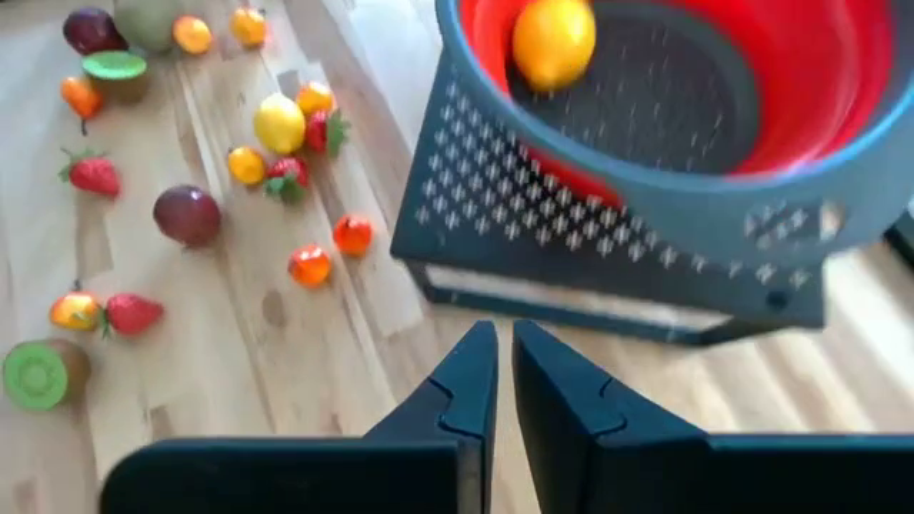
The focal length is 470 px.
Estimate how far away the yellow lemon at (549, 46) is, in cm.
24.4
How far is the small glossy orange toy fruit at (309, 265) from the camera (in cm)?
36.7
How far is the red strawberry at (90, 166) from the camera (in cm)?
40.8
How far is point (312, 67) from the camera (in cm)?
44.7
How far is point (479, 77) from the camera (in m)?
0.17
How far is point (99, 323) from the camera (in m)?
0.37
